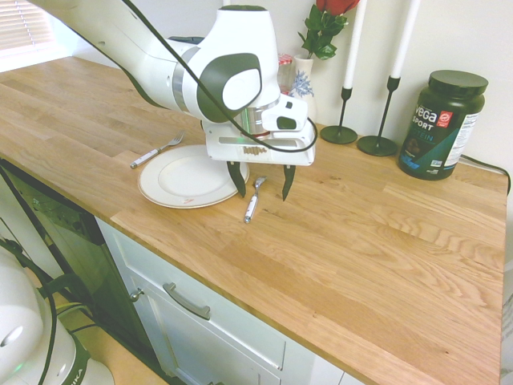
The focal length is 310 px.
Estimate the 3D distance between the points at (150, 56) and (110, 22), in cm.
6.6
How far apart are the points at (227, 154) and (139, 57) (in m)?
0.22
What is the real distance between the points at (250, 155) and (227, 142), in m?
0.05
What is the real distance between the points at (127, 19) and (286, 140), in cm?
28.4
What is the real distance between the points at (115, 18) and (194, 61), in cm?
10.0
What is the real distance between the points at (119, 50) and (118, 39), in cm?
1.3
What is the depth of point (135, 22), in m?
0.39
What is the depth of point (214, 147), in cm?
57.8
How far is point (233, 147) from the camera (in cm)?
56.5
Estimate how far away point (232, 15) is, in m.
0.40
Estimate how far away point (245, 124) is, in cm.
49.8
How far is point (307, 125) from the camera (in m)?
0.52
